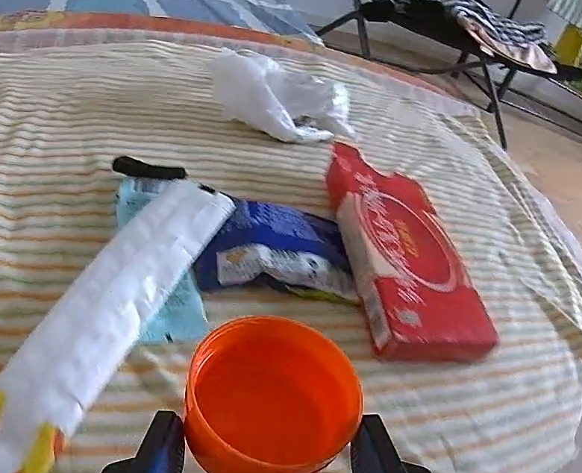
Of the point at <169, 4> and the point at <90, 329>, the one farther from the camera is the point at <169, 4>.
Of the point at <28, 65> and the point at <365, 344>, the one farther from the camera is the point at <28, 65>.
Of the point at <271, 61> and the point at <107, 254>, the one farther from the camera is the point at <271, 61>.
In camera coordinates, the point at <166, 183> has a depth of 23.9 cm.
